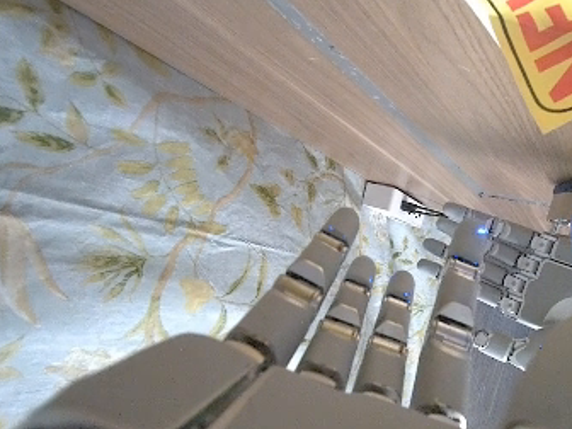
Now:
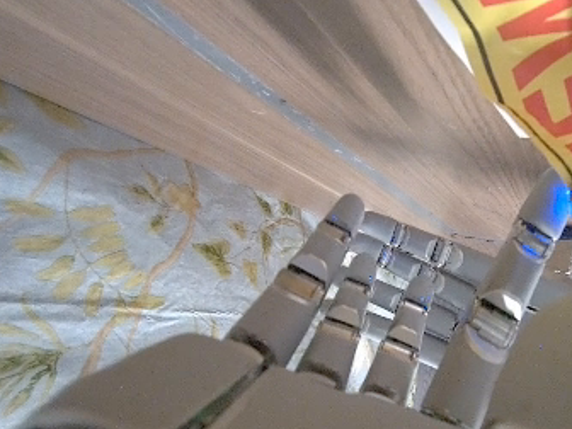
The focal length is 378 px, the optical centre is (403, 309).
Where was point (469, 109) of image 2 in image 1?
[476, 50]
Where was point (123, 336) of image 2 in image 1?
[192, 253]
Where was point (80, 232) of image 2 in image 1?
[164, 162]
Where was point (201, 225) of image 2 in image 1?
[258, 169]
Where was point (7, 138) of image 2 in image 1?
[116, 79]
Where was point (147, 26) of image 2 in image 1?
out of view
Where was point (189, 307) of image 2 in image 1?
[244, 238]
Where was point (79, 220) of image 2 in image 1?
[164, 152]
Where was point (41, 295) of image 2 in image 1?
[134, 210]
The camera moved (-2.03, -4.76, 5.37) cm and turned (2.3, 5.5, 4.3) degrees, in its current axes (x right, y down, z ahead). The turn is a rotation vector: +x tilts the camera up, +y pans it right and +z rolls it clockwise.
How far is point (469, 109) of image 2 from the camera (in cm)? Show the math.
In image 1: (476, 50)
Lens distortion: small, but non-square pixels can throw off triangulation
Depth ≈ 18.7 cm
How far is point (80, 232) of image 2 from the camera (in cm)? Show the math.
In image 1: (164, 162)
Lens distortion: small, but non-square pixels can throw off triangulation
Depth ≈ 34.5 cm
